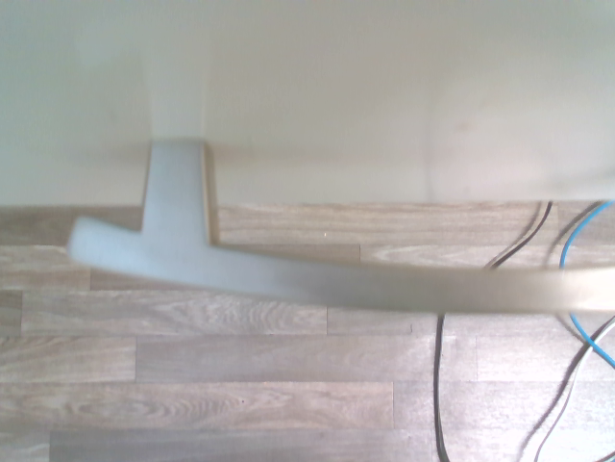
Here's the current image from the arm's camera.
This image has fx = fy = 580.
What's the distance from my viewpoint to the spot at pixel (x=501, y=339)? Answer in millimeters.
865 millimeters
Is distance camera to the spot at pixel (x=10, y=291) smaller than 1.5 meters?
yep
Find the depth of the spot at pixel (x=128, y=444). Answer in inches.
33.1 inches
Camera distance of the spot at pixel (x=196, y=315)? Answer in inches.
33.9 inches
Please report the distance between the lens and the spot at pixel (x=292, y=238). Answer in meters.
0.889 meters
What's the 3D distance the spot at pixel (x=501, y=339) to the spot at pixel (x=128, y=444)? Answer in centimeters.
56.1 centimeters
